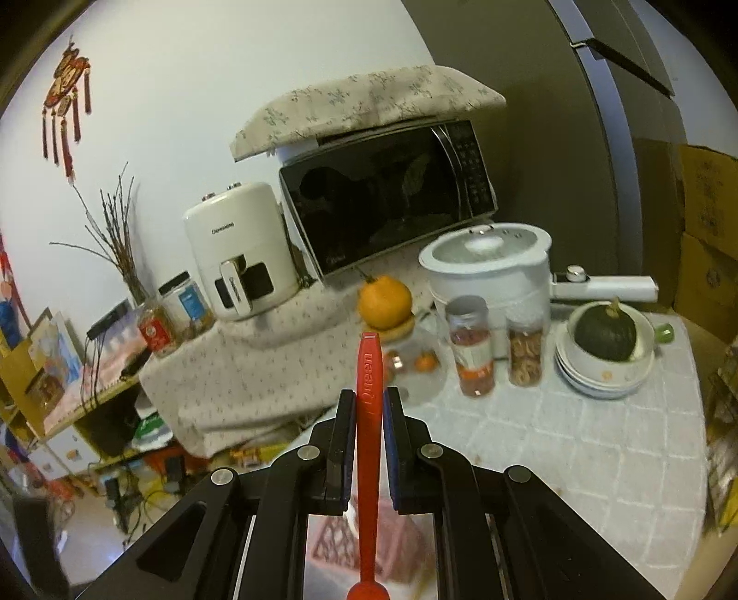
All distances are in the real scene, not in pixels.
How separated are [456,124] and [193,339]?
79.7 cm

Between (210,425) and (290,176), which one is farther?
(210,425)

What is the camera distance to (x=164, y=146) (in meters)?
0.575

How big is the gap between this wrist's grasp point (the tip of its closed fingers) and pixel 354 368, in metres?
0.549

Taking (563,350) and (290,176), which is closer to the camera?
(563,350)

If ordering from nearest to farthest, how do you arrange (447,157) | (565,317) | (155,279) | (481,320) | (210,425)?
(481,320) < (565,317) < (447,157) < (210,425) < (155,279)

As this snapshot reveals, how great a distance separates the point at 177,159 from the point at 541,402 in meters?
1.075

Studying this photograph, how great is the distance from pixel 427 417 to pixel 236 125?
908 millimetres

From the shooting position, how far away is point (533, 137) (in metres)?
0.522

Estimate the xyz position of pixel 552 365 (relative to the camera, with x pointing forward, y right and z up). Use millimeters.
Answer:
(391, 295, -66)

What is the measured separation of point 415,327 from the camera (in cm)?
42.7

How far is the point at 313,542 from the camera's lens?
18.8 centimetres

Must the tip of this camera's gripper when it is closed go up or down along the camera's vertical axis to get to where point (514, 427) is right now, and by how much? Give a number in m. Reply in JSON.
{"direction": "down", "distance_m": 0.103}

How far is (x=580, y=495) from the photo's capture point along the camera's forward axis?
0.684ft

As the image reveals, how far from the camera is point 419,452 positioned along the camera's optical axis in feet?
0.257

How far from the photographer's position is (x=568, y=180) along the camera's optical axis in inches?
19.58

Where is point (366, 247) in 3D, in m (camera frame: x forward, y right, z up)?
(0.564, -0.008, 0.157)

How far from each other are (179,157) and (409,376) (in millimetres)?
899

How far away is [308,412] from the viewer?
0.664 m

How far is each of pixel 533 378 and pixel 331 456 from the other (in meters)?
0.389

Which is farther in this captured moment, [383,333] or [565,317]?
[565,317]

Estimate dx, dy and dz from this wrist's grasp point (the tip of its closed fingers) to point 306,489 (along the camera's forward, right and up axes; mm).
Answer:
(-61, -19, -9)

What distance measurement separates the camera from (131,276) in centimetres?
63.8

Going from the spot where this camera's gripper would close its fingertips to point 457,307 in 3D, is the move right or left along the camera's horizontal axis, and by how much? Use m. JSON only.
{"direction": "right", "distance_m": 0.112}

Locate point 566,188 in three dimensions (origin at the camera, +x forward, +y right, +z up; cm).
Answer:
(51.7, 48.2, 33.5)

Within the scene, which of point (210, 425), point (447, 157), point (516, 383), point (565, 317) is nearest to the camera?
point (516, 383)

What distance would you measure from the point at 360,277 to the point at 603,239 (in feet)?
1.969
